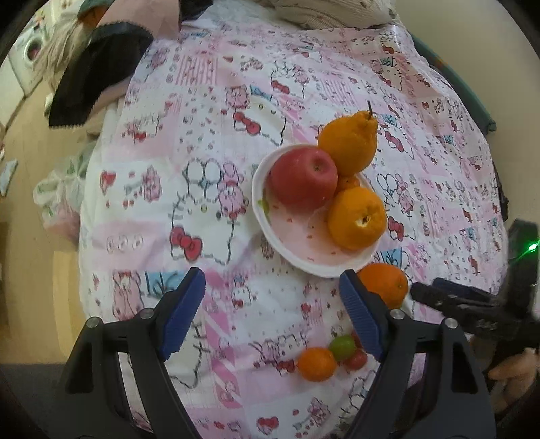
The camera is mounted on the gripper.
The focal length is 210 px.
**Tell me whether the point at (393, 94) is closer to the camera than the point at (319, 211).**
no

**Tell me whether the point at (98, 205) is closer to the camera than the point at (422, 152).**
yes

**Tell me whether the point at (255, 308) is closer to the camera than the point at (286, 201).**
yes

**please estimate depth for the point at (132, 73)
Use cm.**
26.3

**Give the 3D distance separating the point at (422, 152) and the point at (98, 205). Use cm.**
67.4

